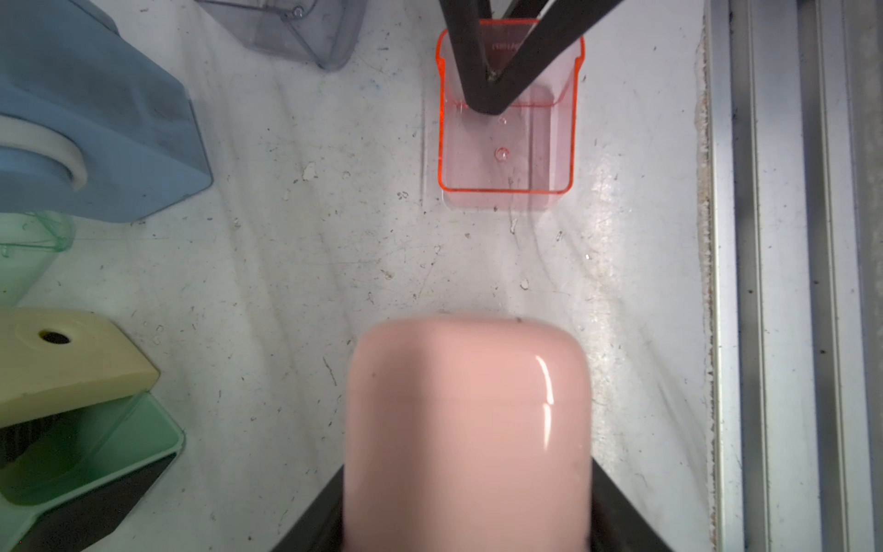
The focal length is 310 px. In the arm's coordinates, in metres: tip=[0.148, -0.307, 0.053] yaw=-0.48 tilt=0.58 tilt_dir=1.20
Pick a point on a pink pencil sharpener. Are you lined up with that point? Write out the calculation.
Pink pencil sharpener: pixel (468, 420)
Spot straight below the gripper: (457, 453)
Offset right in the picture: about 0.005 m
Offset up in the picture: about 0.022 m
Picture right, in the arm's axes = (cos(yaw), sin(yaw)) = (cos(-0.48), sin(-0.48)) = (0.887, -0.462)
Picture up, in the arm's axes = (-sin(yaw), cos(yaw)) = (0.462, 0.887)
Move = offset right * picture right + offset up * picture up = 0.005 * (0.887, -0.462) + 0.022 * (0.462, 0.887) = (0.015, 0.017) m
Target = tip + move = (0.148, -0.307) + (0.015, 0.017) = (0.163, -0.290) m
Distance to move = sqrt(0.015^2 + 0.017^2) = 0.023 m
Lined up (within 0.02 m)? 0.023 >= 0.02, so no
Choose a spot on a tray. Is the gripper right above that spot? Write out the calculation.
Tray: pixel (507, 163)
Spot straight below the gripper: (457, 453)
Offset right in the picture: about 0.021 m
Offset up in the picture: about 0.103 m
Picture right, in the arm's axes = (cos(yaw), sin(yaw)) = (cos(-0.48), sin(-0.48)) = (0.887, -0.462)
Picture up, in the arm's axes = (-sin(yaw), cos(yaw)) = (0.462, 0.887)
Move = offset right * picture right + offset up * picture up = 0.021 * (0.887, -0.462) + 0.103 * (0.462, 0.887) = (0.066, 0.082) m
Target = tip + move = (0.148, -0.307) + (0.066, 0.082) = (0.214, -0.225) m
Distance to move = sqrt(0.066^2 + 0.082^2) = 0.105 m
Lined up (within 0.02 m)? 0.105 >= 0.02, so no
